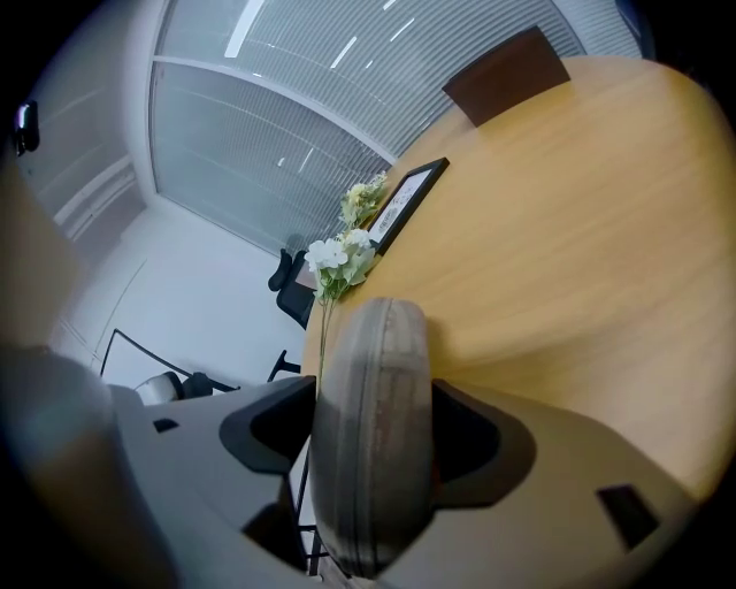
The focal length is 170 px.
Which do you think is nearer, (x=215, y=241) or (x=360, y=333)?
(x=360, y=333)

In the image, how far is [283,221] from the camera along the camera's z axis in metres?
1.054

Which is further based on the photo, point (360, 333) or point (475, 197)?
point (475, 197)

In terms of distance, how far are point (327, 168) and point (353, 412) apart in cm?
99.8

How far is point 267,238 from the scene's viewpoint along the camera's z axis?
1.193m

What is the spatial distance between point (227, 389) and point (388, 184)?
1218mm

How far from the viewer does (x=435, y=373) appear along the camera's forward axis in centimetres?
11.9

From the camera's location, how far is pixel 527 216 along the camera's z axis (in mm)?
103

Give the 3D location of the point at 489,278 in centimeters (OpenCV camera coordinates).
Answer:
(8.8, -1.1, 11.5)

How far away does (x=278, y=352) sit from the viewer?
122.4 cm

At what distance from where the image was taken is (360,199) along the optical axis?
473 millimetres

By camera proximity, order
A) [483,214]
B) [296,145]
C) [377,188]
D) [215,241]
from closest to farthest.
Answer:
1. [483,214]
2. [377,188]
3. [296,145]
4. [215,241]

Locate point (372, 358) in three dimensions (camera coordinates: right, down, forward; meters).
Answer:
(0.000, 0.029, 0.075)

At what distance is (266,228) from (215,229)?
546 millimetres

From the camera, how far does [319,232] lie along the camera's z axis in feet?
3.670

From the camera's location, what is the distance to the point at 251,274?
123.6 centimetres

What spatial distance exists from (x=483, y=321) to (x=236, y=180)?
4.454ft

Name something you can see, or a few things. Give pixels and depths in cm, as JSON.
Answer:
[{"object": "case", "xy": [370, 450], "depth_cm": 5.2}]
